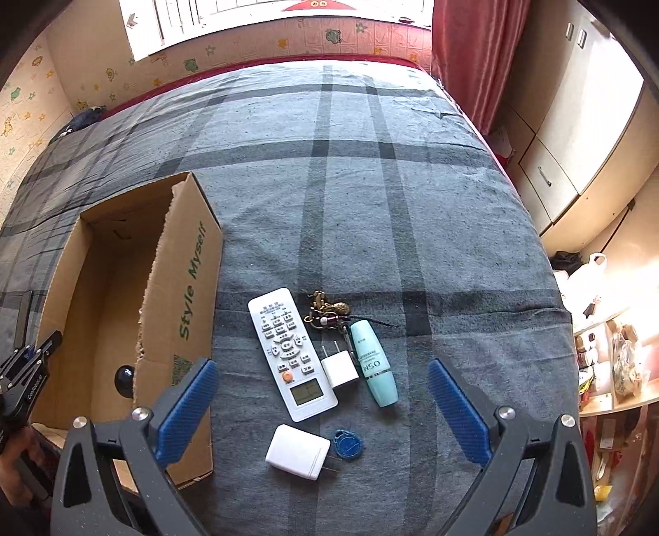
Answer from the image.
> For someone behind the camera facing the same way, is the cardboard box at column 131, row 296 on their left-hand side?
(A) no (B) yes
(B)
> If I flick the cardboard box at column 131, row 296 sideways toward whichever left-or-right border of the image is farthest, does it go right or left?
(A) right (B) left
(A)
